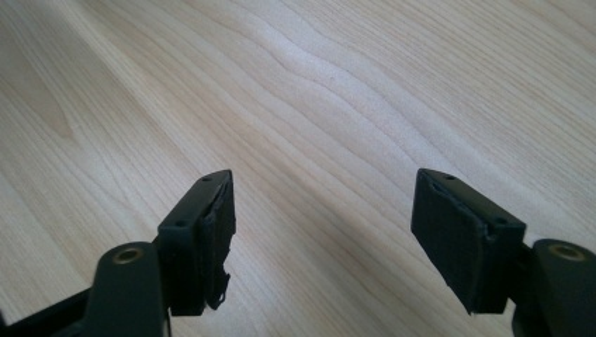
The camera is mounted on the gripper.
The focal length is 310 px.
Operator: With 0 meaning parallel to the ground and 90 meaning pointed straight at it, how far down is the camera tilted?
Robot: 77°
